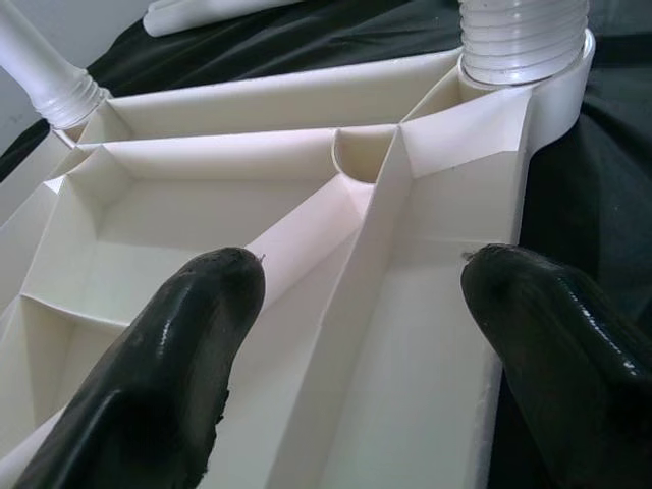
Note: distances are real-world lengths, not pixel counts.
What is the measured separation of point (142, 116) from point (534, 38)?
0.864 ft

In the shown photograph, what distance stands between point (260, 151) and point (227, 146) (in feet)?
0.069

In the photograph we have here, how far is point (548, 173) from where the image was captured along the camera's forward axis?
0.194 meters

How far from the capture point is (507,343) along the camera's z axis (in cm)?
8.4

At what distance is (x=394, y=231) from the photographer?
0.177 m

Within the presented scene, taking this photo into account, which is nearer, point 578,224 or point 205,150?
point 578,224

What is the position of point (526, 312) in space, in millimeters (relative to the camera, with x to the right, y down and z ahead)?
(36, 12, 76)

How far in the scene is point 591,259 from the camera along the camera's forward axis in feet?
0.530

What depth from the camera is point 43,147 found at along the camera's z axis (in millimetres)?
293

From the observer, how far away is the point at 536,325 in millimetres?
73

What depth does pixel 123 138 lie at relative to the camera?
319 millimetres

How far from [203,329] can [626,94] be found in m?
0.238

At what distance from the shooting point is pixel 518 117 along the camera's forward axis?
0.180 metres

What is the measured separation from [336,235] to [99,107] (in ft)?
0.786

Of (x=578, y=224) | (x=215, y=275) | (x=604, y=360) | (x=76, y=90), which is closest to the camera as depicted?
(x=604, y=360)

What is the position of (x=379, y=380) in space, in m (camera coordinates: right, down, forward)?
(0.016, 0.044, 0.133)

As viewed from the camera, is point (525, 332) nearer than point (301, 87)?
Yes

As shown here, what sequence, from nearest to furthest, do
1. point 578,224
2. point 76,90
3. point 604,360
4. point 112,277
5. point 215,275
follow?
point 604,360 → point 215,275 → point 578,224 → point 112,277 → point 76,90

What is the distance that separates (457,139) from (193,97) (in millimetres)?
185

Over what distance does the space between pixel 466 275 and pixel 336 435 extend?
6.3 centimetres

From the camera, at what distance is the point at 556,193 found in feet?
0.610

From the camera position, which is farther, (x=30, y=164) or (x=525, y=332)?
(x=30, y=164)

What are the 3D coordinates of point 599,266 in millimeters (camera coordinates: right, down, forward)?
(105, 8, 159)
